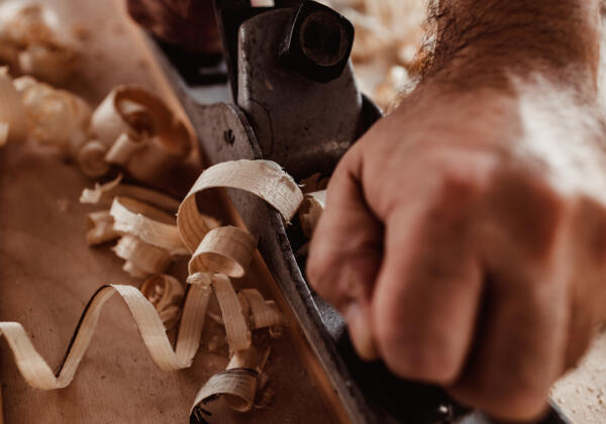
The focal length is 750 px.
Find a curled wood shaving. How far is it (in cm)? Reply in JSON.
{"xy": [240, 180], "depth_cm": 24.6}
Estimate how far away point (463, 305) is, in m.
0.157
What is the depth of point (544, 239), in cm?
15.8
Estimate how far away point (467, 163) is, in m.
0.161
